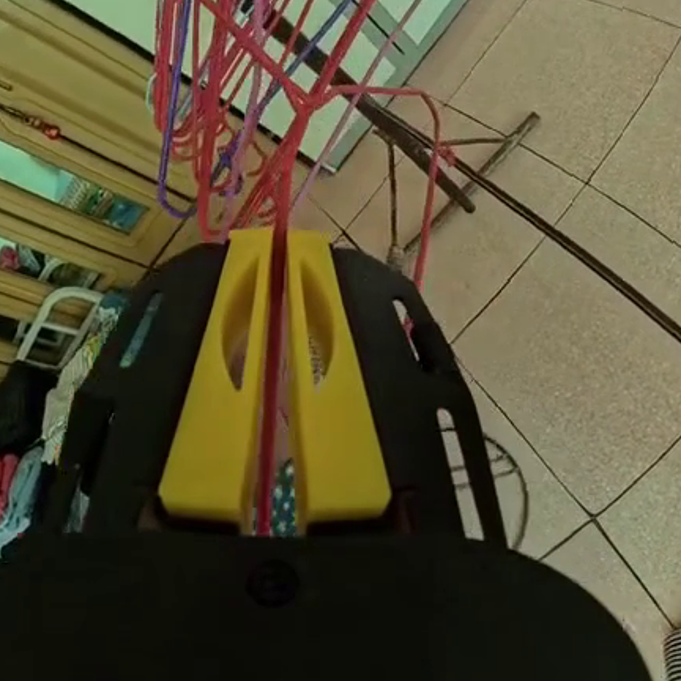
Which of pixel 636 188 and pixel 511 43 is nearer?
pixel 636 188

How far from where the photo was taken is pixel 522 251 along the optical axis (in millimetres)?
1506

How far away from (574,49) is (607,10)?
0.253m

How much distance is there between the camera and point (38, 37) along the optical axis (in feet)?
3.560

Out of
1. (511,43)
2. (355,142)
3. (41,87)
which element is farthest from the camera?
(355,142)

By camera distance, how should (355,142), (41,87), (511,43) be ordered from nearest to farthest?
(41,87) → (511,43) → (355,142)

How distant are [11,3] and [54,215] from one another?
94.5 cm

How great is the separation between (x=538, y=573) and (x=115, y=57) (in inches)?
74.09

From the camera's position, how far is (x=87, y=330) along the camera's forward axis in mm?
1980

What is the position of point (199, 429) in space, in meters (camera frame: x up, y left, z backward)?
(-0.015, 0.023, -0.071)

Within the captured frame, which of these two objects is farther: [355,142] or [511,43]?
[355,142]

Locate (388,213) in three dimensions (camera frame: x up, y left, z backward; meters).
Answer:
(0.554, -0.223, -1.908)

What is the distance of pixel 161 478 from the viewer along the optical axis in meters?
0.064

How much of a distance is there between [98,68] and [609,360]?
2.075 meters

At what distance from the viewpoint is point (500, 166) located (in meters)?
1.600

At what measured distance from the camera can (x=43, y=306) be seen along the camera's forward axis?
6.201ft

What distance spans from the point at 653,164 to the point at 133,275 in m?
2.314

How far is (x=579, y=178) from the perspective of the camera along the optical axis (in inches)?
54.67

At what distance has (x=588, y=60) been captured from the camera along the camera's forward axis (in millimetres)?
1383

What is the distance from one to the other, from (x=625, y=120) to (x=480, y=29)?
904 mm

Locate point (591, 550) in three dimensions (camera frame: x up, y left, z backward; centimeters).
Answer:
(-64.3, -74.8, -115.5)

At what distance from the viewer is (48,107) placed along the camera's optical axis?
1.295 m
